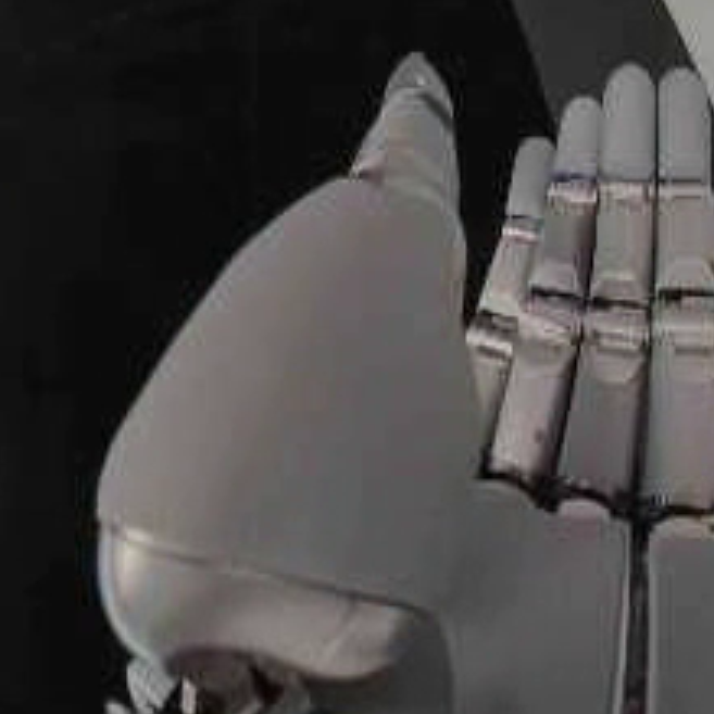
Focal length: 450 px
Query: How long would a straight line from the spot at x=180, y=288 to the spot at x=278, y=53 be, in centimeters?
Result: 41.0 cm
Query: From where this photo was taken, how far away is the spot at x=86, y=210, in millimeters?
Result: 758 mm
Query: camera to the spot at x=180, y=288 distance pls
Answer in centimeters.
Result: 70.1 cm
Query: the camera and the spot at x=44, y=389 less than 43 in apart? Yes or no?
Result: Yes
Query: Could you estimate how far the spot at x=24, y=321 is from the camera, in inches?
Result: 28.4 in
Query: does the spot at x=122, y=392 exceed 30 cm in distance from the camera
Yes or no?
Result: Yes
